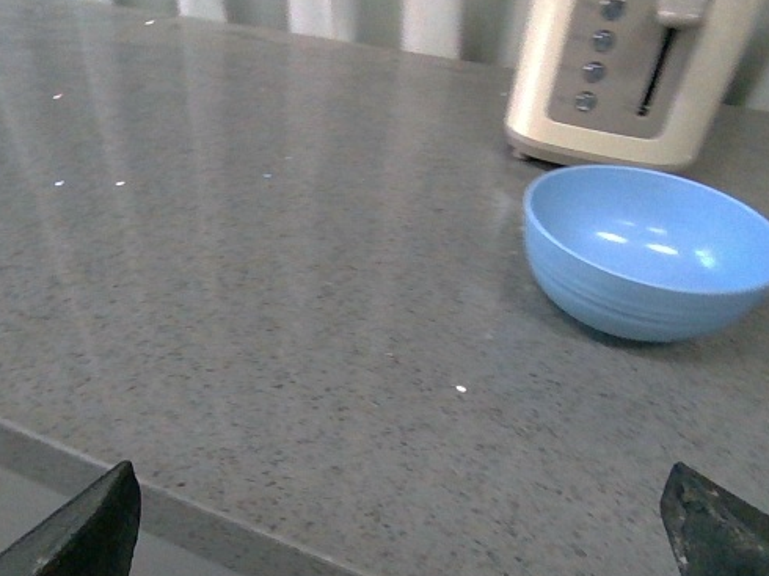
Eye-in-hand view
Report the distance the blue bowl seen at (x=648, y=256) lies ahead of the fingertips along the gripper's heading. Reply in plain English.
Moving straight along its axis, the tool tip reaches the level of the blue bowl after 30 centimetres.

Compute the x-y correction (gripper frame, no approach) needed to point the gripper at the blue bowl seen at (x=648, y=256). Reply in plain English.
To line the gripper up with the blue bowl seen at (x=648, y=256) in its own frame, it should move 19 centimetres to the right and 8 centimetres down.

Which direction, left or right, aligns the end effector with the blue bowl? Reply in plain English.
Relative to the gripper, the blue bowl is on the right.

